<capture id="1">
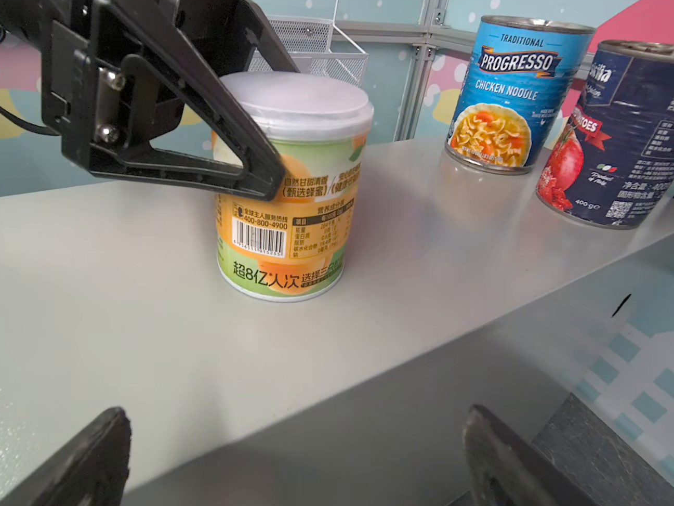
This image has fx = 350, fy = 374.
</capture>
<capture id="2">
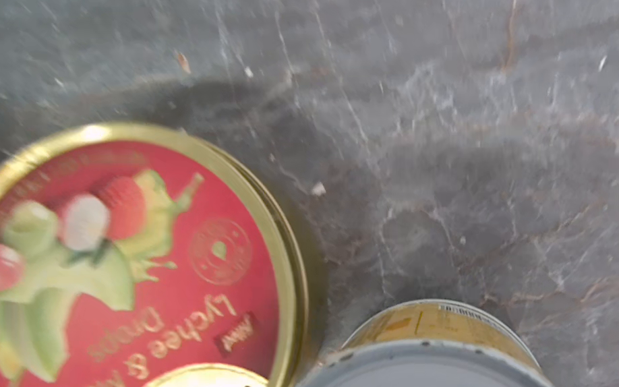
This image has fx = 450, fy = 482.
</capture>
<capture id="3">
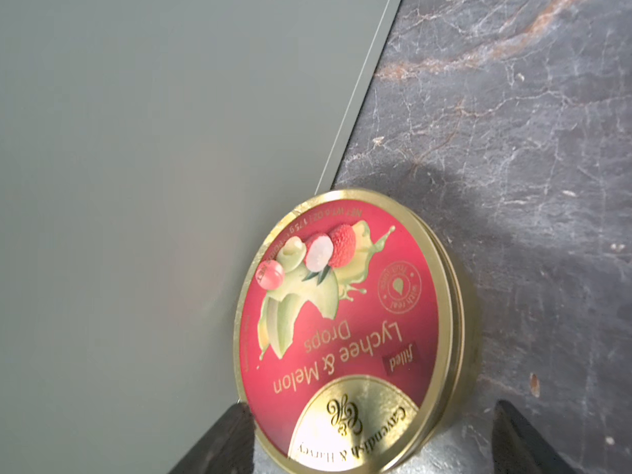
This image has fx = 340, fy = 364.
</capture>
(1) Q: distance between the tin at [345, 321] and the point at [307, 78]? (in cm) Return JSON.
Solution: {"value_cm": 11.3}
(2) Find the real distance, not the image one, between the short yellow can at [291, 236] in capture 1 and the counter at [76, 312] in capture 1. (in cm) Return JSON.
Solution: {"value_cm": 10.6}
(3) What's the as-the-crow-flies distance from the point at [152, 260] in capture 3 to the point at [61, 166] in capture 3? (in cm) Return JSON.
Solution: {"value_cm": 4.1}
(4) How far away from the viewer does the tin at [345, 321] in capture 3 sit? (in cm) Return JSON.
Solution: {"value_cm": 12.3}
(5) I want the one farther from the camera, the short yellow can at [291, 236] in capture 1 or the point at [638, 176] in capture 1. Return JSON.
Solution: {"value": "point at [638, 176] in capture 1"}
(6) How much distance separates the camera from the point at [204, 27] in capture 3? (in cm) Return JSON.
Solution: {"value_cm": 13.5}
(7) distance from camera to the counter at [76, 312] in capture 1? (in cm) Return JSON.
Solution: {"value_cm": 15.0}
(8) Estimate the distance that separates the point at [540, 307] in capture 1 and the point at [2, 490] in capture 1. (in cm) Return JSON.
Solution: {"value_cm": 25.1}
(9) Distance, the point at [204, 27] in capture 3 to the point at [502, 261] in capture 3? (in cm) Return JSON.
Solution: {"value_cm": 14.2}
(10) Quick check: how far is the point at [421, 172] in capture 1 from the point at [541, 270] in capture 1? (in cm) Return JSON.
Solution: {"value_cm": 12.8}
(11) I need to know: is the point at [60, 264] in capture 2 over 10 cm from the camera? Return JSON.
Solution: {"value": true}
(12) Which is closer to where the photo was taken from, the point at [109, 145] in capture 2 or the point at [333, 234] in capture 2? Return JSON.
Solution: {"value": "point at [109, 145] in capture 2"}
